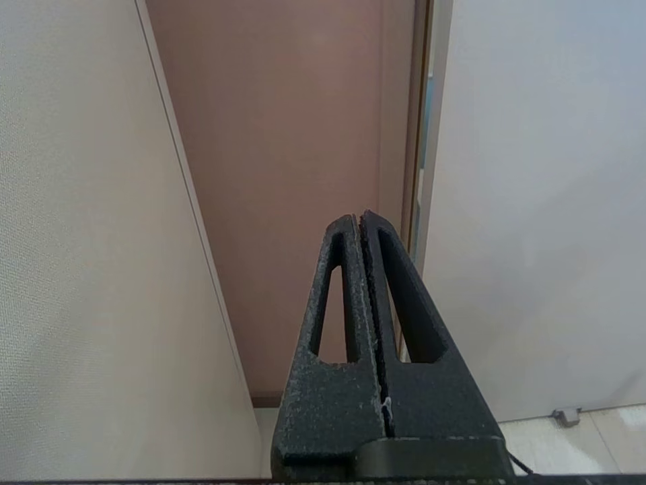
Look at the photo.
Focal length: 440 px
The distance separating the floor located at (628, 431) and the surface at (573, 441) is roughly 11 centimetres.
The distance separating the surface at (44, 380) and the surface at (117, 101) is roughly 22 centimetres.
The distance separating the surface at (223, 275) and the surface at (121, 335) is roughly 42 centimetres.
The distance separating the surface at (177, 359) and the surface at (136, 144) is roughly 21 centimetres.
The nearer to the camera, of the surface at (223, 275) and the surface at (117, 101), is the surface at (117, 101).
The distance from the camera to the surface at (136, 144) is 37 centimetres.
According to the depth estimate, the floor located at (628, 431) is 82 centimetres from the camera.
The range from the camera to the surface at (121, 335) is 32 centimetres.
